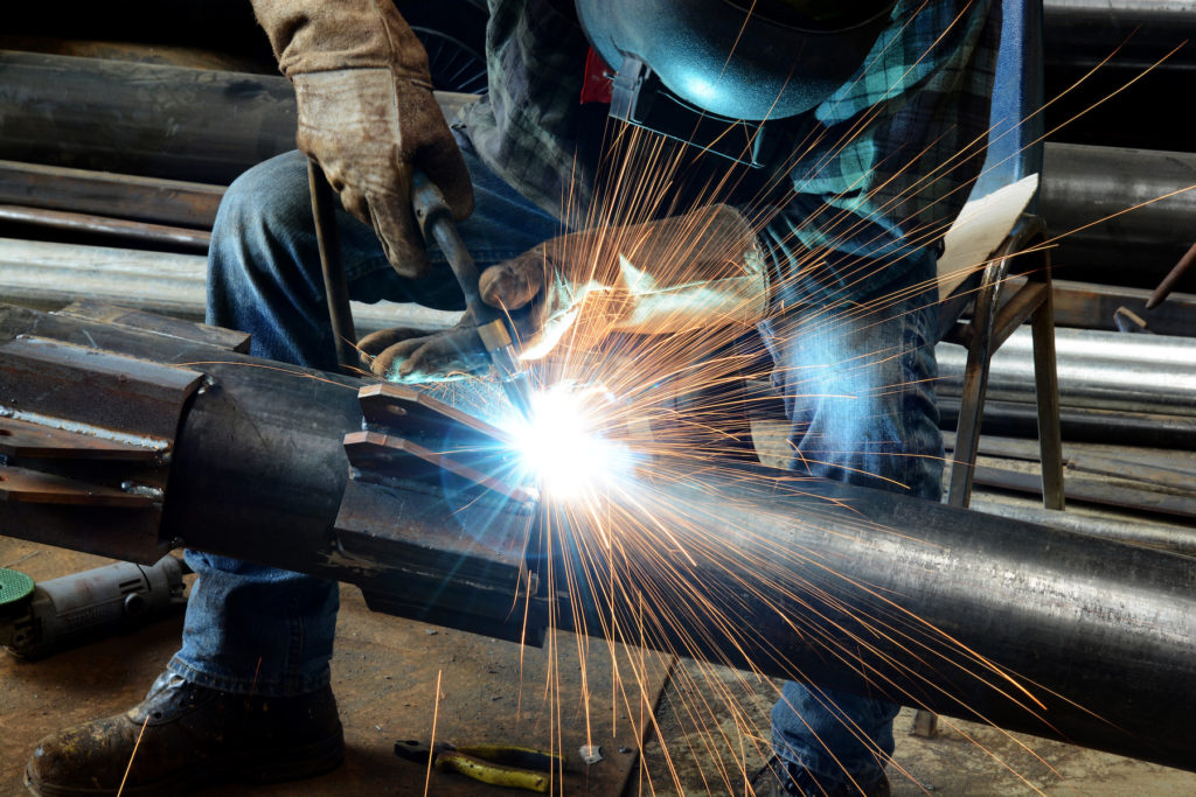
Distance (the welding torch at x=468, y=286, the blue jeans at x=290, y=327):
21 cm.
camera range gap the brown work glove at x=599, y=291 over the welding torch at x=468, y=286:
19 cm.
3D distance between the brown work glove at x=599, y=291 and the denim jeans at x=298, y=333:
25 cm.
